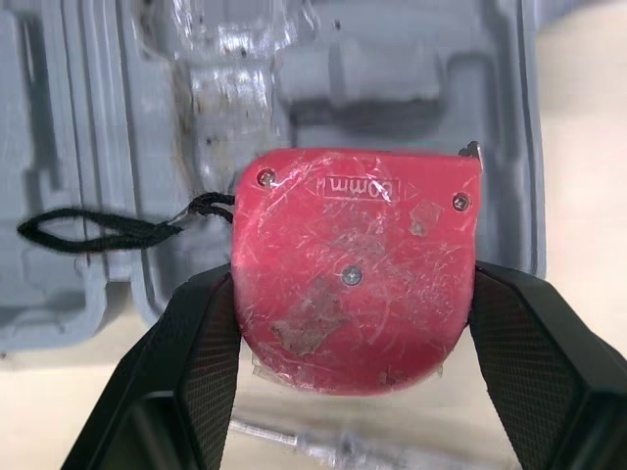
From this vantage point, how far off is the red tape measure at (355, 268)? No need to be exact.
9 cm, roughly.

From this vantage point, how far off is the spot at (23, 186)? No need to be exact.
13 cm, roughly.

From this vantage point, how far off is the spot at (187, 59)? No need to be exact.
13 cm, roughly.

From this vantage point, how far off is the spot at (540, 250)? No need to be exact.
11 cm, roughly.

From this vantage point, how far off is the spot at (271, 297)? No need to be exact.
9 cm, roughly.

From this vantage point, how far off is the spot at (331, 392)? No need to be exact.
9 cm, roughly.

